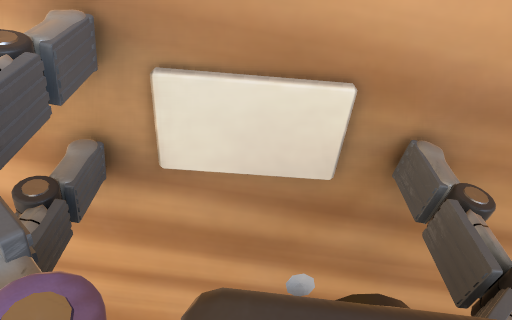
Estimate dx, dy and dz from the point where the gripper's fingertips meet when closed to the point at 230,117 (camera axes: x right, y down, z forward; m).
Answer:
(-0.011, -0.006, -0.007)

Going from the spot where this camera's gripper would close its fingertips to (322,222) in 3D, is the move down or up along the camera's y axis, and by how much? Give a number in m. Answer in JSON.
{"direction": "down", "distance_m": 0.044}

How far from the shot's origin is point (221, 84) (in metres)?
0.138

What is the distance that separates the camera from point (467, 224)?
11.7cm

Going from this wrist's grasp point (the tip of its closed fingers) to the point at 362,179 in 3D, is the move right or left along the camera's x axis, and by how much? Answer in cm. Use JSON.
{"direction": "right", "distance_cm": 5.0}

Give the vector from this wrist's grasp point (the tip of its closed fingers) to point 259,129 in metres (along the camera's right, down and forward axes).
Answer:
(0.001, -0.001, -0.004)

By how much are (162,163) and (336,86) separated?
81mm

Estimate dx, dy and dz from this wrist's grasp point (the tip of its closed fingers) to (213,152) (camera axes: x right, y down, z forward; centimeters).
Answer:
(-1.9, 0.8, 0.4)

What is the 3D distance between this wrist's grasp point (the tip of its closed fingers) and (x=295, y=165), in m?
0.023

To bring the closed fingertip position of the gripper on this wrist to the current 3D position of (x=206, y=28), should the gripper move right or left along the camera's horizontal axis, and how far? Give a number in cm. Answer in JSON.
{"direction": "left", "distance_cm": 1.9}

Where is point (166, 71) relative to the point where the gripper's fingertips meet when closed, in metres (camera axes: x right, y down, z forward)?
(-0.034, -0.022, -0.017)

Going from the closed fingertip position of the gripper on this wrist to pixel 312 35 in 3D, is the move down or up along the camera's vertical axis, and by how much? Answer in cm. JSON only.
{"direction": "up", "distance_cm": 3.4}

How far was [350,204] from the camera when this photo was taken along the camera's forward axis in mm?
184

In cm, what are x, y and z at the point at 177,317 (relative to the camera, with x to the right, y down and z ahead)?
(-5.4, 10.9, 25.2)

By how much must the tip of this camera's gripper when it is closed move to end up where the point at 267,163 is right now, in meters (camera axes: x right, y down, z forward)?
(0.004, 0.013, 0.007)

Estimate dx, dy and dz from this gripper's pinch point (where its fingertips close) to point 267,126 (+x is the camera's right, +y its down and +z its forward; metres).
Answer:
(0.004, -0.002, -0.005)

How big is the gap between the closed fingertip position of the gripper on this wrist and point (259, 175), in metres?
0.027

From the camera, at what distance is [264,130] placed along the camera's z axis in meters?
0.150

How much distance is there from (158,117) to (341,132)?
0.247 feet

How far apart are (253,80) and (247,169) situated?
0.043 m
